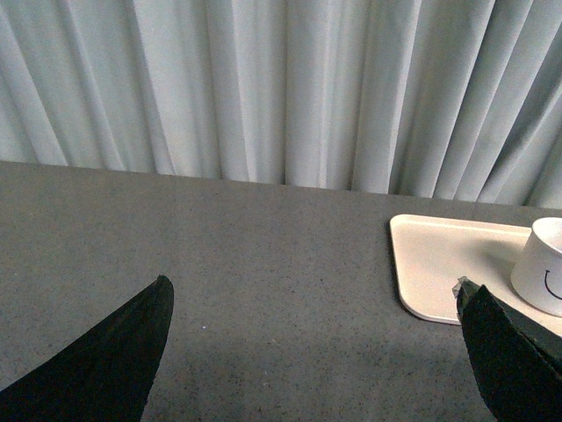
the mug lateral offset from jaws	right 0.287 meters
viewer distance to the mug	0.389 meters
